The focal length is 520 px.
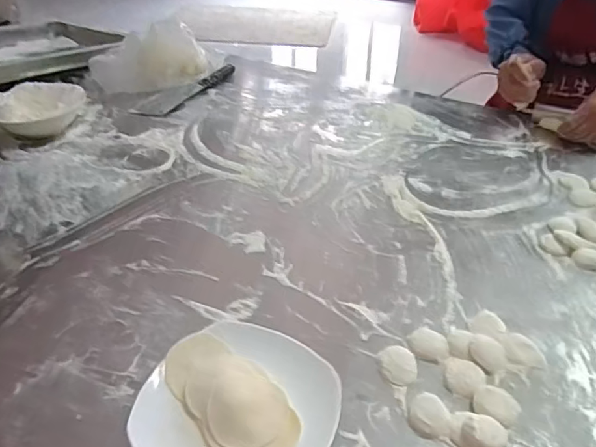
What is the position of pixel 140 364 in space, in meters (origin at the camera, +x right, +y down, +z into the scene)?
(-0.166, 0.147, 0.549)

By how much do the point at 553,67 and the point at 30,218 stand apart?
99.2 cm

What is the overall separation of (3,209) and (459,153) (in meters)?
0.724

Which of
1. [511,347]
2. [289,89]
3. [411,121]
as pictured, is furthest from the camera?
[289,89]

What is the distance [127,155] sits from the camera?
0.878 m

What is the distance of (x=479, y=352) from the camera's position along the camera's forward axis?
555 millimetres

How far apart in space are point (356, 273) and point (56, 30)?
1.135 m

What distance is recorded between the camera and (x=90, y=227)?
72.0 centimetres

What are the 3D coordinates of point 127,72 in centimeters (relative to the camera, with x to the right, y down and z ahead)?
(-36.3, -32.0, 107.8)

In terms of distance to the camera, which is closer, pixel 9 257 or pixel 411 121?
pixel 9 257

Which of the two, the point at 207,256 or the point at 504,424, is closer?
the point at 504,424

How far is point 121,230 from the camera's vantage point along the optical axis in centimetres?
71.3

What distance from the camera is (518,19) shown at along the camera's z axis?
3.420ft

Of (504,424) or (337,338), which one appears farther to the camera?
(337,338)

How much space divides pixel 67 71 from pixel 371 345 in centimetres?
96.9

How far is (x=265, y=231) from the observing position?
72.1 centimetres

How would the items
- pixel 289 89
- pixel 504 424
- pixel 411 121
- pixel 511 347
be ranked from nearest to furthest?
1. pixel 504 424
2. pixel 511 347
3. pixel 411 121
4. pixel 289 89

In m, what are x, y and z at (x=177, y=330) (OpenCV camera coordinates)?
(-0.136, 0.119, 0.583)

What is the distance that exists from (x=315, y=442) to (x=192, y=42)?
882 mm

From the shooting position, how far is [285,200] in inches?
30.61

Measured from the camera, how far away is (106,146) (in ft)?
2.940

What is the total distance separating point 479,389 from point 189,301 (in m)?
0.328

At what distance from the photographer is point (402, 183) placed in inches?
32.07
